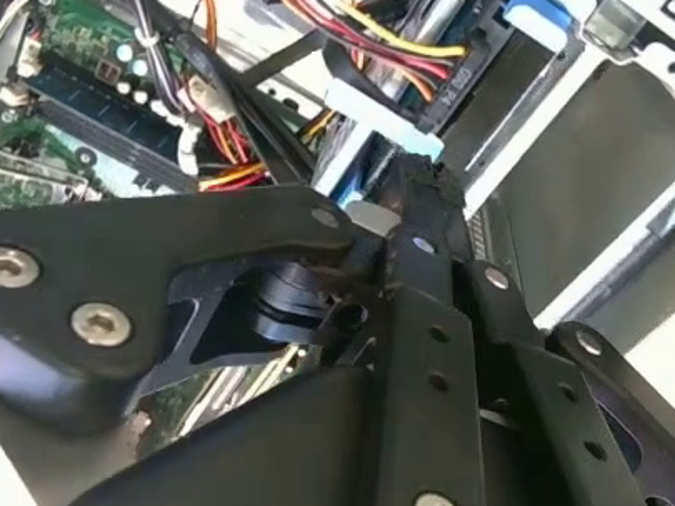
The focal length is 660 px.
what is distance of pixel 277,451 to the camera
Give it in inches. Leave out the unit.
2.8
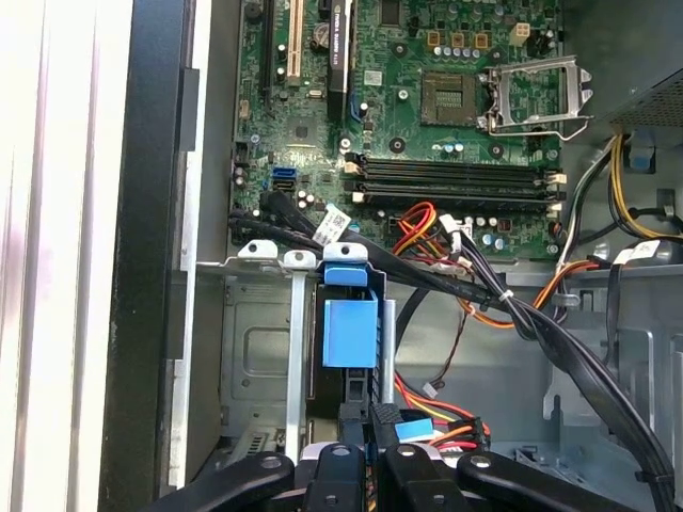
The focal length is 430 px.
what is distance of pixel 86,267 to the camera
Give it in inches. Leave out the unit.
12.5
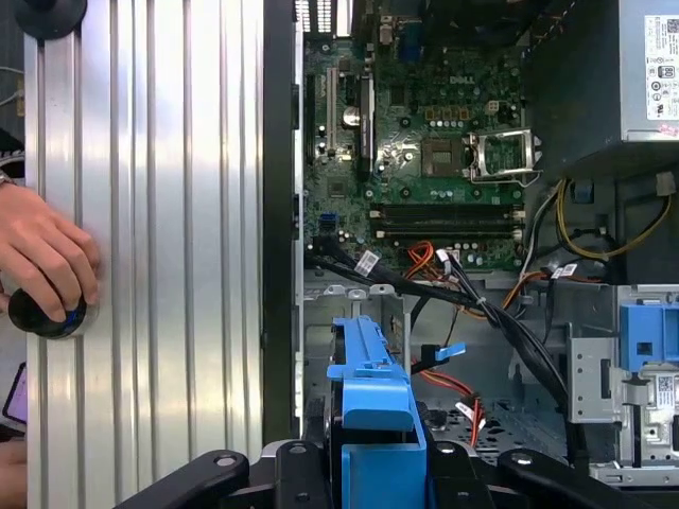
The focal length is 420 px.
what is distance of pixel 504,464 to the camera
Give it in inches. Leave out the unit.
4.3
